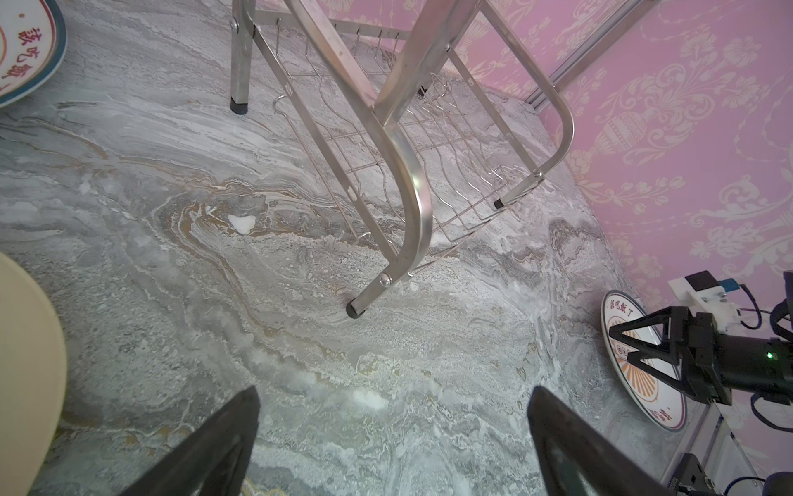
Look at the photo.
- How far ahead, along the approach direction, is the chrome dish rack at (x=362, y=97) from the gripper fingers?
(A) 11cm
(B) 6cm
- A
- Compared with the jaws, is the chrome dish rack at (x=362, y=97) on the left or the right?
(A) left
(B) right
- A
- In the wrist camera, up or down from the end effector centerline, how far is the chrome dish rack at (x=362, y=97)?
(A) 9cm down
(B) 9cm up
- B
